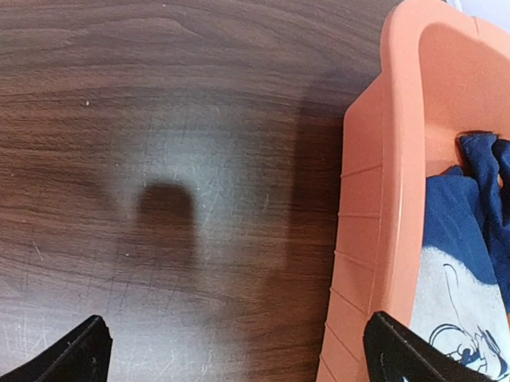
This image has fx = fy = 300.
| the orange plastic tub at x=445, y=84 lateral position vs fingertips | 13.8 centimeters to the right |
| gripper advance to level with the orange plastic tub | 10.9 centimeters |
